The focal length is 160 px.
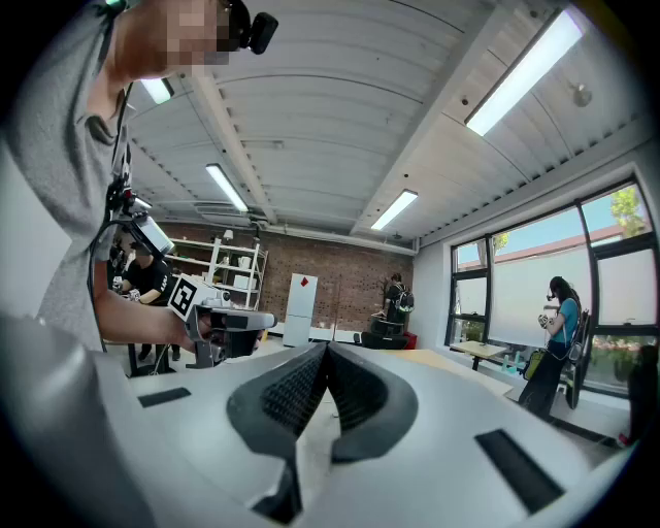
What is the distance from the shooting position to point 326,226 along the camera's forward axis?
3.890 metres

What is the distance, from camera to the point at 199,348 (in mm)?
176

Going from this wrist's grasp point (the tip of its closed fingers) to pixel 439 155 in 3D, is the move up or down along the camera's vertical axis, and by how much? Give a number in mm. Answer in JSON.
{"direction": "up", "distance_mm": 1316}

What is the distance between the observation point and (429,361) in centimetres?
112.9

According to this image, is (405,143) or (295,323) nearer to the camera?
(405,143)

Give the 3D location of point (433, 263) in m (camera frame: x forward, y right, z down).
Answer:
(3.244, 2.429, -0.072)

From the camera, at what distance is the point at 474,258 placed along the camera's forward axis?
7.880 feet

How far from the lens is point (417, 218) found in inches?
108.57

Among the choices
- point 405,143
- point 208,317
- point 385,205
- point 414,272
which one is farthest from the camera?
point 414,272

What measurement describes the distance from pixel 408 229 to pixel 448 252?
1.030m

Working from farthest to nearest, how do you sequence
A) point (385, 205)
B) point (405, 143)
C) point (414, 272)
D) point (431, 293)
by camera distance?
point (414, 272) → point (431, 293) → point (385, 205) → point (405, 143)

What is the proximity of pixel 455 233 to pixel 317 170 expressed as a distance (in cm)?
285.2

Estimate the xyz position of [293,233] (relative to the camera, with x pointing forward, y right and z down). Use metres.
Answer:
(3.509, -0.839, -0.764)

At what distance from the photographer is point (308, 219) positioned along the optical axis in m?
3.607

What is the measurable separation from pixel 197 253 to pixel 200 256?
0.147 meters

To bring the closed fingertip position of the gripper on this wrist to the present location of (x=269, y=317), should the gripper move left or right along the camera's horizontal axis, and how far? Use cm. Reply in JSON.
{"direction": "left", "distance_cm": 8.6}

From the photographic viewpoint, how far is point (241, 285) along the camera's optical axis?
2.891m

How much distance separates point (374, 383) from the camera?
0.070 meters

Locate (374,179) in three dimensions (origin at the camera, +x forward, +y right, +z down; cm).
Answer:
(201.6, 64.8, -124.3)

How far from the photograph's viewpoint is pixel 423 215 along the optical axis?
2614mm

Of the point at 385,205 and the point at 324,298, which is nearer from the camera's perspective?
the point at 385,205

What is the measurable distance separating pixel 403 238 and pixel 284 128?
11.875ft

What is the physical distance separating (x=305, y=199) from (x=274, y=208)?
0.835 metres

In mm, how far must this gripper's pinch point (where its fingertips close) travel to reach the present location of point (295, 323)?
3113

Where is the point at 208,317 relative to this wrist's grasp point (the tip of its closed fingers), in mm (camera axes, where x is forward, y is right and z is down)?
(95, -182, 26)

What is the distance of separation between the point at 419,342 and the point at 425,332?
1.090ft

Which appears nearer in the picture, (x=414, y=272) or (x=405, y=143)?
(x=405, y=143)
